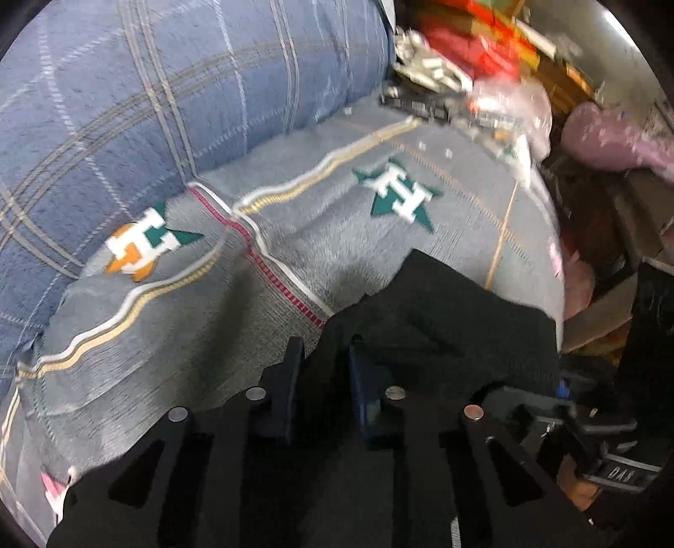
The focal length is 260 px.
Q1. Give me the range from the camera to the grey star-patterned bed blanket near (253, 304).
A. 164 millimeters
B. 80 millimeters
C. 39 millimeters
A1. A

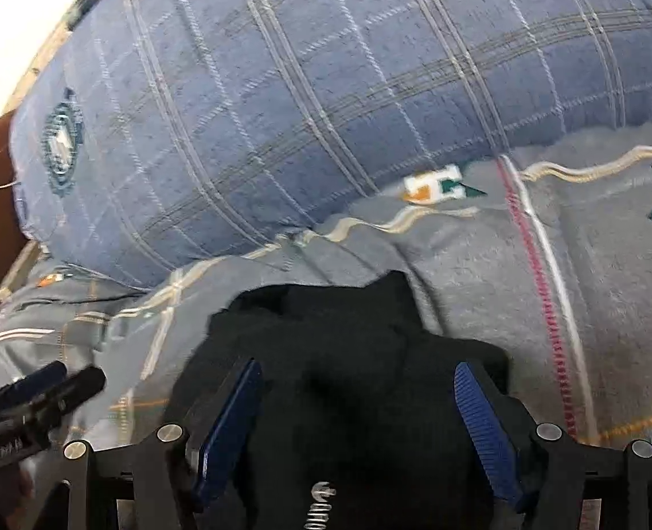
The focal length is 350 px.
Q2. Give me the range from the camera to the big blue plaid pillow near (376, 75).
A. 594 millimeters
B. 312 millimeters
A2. B

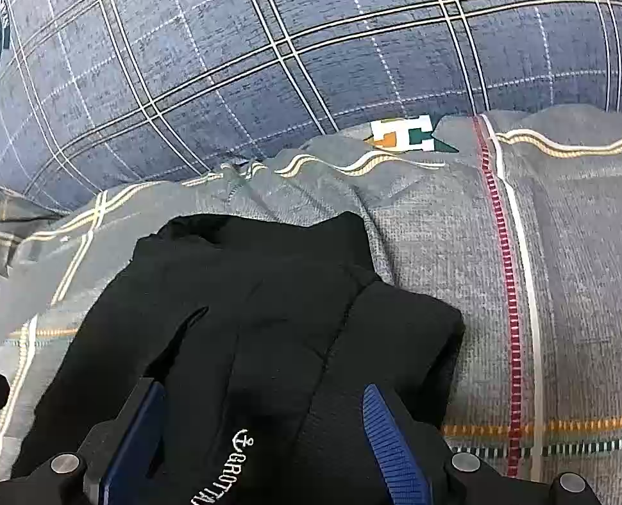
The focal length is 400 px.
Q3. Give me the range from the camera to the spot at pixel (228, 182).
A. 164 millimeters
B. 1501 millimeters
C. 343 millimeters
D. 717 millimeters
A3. C

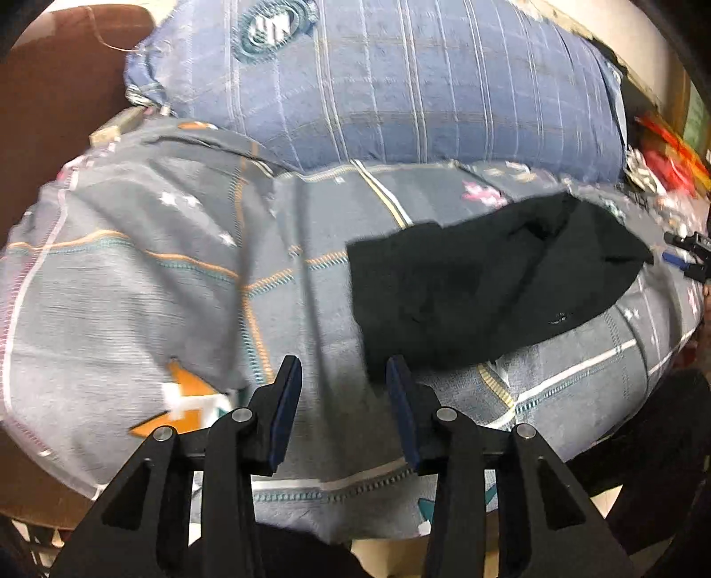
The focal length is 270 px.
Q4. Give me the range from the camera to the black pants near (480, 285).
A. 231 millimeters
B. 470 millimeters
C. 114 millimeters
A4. A

